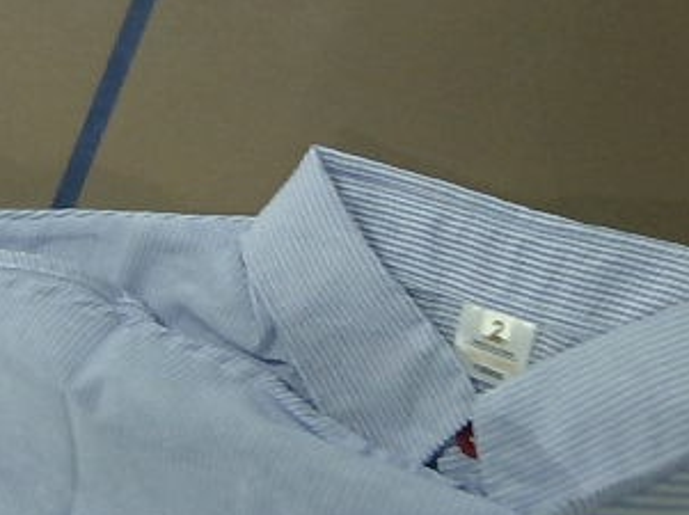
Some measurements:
- the white label width estimate: 0.024 meters.
- the white label distance to camera: 0.343 meters.
